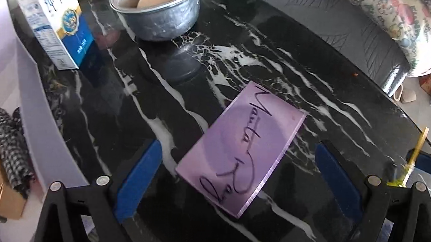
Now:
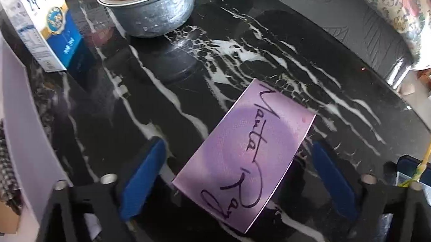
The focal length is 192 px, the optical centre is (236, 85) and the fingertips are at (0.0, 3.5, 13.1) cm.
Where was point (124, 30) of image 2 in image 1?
[134, 34]
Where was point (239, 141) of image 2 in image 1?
[235, 135]
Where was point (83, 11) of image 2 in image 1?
[94, 13]
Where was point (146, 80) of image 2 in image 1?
[153, 80]
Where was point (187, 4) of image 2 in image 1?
[193, 12]
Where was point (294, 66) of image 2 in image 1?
[289, 71]
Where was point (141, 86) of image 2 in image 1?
[149, 85]
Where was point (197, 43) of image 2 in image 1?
[201, 48]
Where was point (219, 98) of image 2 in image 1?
[219, 98]
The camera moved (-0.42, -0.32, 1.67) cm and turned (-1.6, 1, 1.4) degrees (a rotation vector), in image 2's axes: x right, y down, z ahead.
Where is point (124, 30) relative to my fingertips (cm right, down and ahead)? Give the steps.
Same point in image 1: (134, 34)
Lens distortion: too large to triangulate
Depth ≈ 15.7 cm
Right of the camera ≈ -10.8 cm
Down from the camera ≈ -5.3 cm
From the fingertips = (right, down, depth) - fingertips = (-10.8, -5.3, 15.7) - (0.0, 3.5, 13.1) = (-10.8, -8.8, 2.6) cm
If I closed now, would that point be between the fingertips? no
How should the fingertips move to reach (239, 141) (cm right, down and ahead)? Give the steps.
Same point in image 1: (235, 135)
Lens distortion: small
Without the rotation = (235, 135) rotated by (1.6, -1, -1.4) degrees = (233, 129)
Disparity in y = 129 - 141 = -12 px
Pixels from centre = 129 - 85 = 44 px
Depth = (focal length × move down - pixels from centre × move ahead) / disparity = (192 × (-0.32) - 44 × 1.67) / (-12) = (-61.44 - 73.48) / (-12) = -134.92 / (-12) = 11.2 cm
Right of the camera = (x - centre x) × depth / focal length = (239 - 236) × 11.2 / 192 = 0.2 cm
Down from the camera = (y - centre y) × depth / focal length = (141 - 85) × 11.2 / 192 = 3.3 cm
From the fingertips = (right, down, depth) - fingertips = (0.2, 3.3, 11.2) - (0.0, 3.5, 13.1) = (0.2, -0.2, -1.9) cm
If I closed now, would that point be between the fingertips? yes
